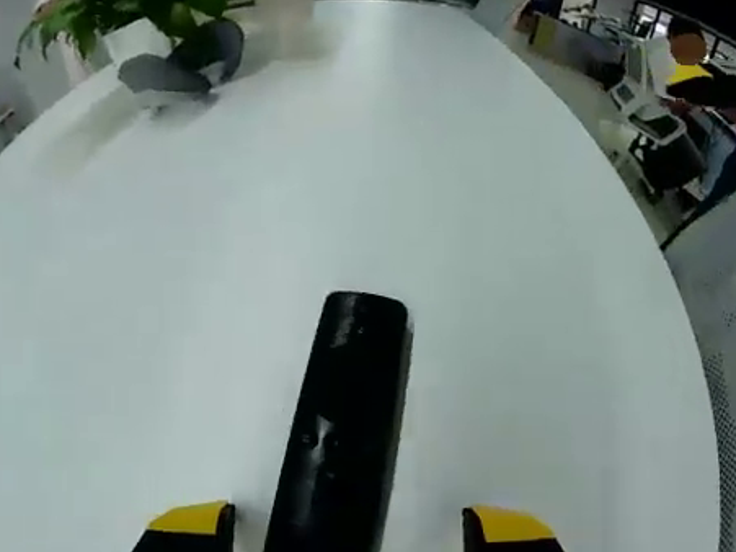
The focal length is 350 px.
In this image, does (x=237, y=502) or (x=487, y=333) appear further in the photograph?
(x=487, y=333)

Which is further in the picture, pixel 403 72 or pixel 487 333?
pixel 403 72

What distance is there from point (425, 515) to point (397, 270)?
120 millimetres

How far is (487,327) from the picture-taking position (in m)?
0.16

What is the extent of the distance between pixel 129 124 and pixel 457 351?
0.43 meters

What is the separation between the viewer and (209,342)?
153 millimetres

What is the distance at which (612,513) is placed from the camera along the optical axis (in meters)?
0.10

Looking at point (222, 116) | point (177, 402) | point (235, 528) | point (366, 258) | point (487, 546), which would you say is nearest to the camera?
point (487, 546)

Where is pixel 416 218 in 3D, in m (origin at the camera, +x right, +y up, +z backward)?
(0.030, 0.036, -0.208)

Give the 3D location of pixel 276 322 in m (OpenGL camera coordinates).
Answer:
(-0.044, -0.022, -0.161)

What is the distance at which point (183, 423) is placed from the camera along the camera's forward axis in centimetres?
12.8

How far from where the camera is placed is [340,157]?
0.25 m

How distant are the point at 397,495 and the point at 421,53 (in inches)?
21.82

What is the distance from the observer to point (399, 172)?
23.7 cm

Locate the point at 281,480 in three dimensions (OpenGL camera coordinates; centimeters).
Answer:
(-3.3, -7.7, -11.2)

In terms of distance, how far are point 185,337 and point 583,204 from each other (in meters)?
0.29

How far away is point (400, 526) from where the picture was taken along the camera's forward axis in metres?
0.11

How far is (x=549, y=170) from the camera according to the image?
26.0cm

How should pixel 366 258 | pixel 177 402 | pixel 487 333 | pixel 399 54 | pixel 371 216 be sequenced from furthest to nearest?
pixel 399 54 → pixel 371 216 → pixel 366 258 → pixel 487 333 → pixel 177 402

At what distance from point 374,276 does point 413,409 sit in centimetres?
7.1

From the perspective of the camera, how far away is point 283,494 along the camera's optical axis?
107 millimetres

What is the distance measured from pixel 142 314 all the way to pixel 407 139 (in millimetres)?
229

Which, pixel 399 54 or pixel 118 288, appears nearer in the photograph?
pixel 118 288
